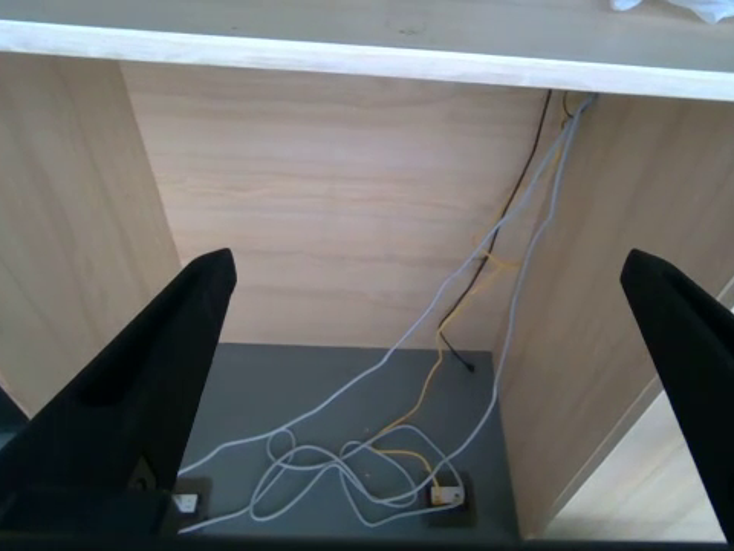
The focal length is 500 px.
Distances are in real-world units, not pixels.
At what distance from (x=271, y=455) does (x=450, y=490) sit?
0.420 metres

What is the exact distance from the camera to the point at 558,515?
34.91 inches

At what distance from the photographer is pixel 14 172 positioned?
650mm

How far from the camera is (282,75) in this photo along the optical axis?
865 millimetres

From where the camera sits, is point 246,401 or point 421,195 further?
point 246,401

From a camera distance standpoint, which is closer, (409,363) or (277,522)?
(277,522)

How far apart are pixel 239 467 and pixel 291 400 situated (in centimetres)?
19.5

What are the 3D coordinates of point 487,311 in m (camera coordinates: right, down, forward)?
(0.302, 0.093, 1.248)

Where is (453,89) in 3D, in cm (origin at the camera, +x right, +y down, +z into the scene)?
(15.0, -31.7, 87.0)

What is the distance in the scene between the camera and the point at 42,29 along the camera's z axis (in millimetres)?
283

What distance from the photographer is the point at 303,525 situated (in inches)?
42.97

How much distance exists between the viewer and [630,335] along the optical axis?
67.4cm

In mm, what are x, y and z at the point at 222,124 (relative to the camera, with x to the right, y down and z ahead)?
(-256, -268, 929)

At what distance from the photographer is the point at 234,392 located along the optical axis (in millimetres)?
1291

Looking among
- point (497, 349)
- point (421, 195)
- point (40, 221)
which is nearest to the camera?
point (40, 221)

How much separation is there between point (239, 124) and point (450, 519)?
3.019 ft

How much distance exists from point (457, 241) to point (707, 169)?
1.924 feet

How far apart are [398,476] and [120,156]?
2.842 ft

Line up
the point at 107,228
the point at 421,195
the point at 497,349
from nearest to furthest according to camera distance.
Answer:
the point at 107,228 < the point at 421,195 < the point at 497,349

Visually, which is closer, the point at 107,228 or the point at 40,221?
the point at 40,221

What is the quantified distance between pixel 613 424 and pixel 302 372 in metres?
0.811

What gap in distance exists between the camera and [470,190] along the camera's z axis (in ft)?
3.308

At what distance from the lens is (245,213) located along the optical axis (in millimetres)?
1073
